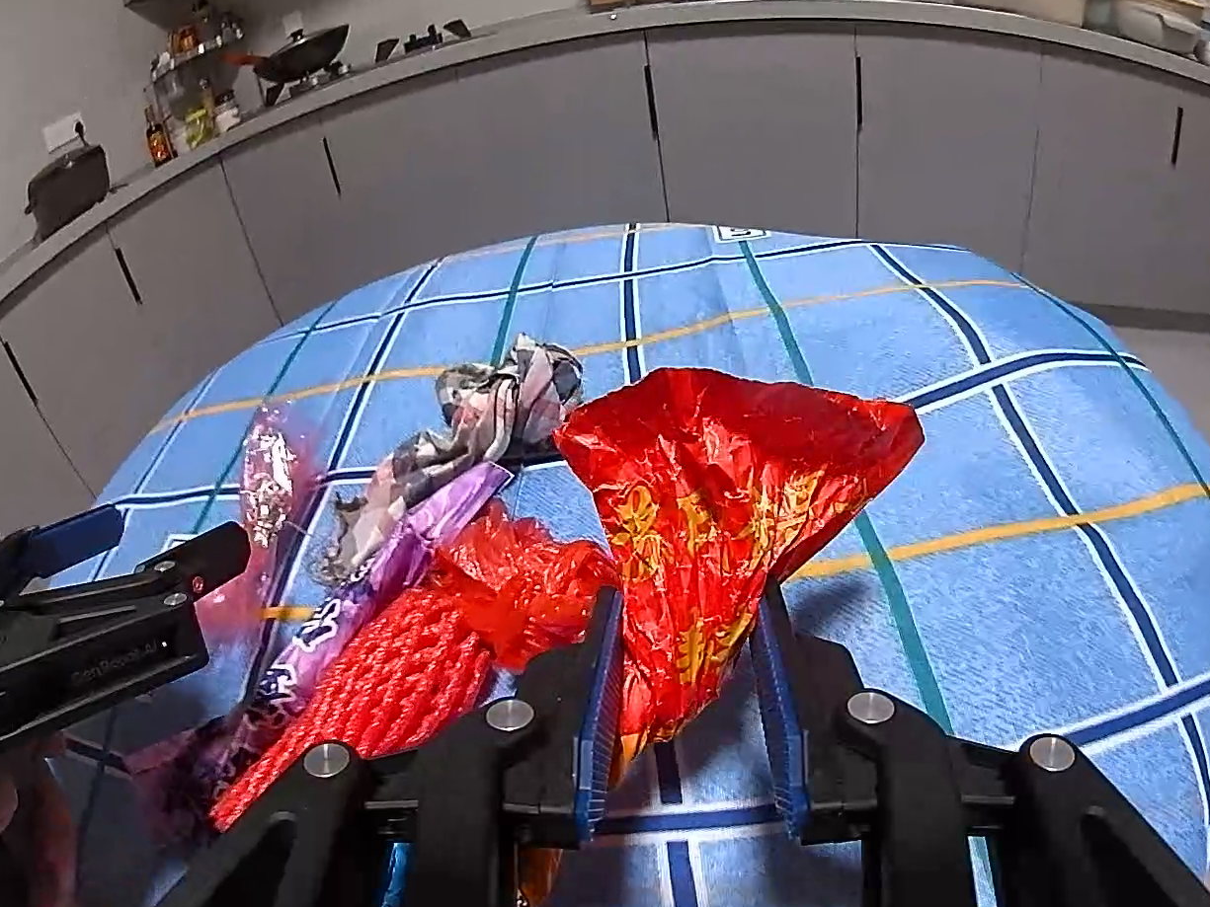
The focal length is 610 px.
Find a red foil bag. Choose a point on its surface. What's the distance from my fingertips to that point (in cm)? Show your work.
Where the fingertips would meet: pixel (683, 614), depth ≈ 12.9 cm
Red foil bag: pixel (717, 482), depth ≈ 11.8 cm
Ahead = object depth − fingertip depth = 11.8 − 12.9 = -1.1 cm
Right of the fingertips ≈ 0.6 cm
Down from the fingertips ≈ -3.0 cm
Straight-line distance = √(ahead² + right² + down²) = √((-1.1)² + 0.6² + (-3.0)²) = 3.3 cm
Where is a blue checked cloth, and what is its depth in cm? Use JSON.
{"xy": [1063, 566], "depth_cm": 17.4}
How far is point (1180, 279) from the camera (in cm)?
117.9
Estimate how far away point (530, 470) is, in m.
0.258
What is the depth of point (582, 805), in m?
0.064
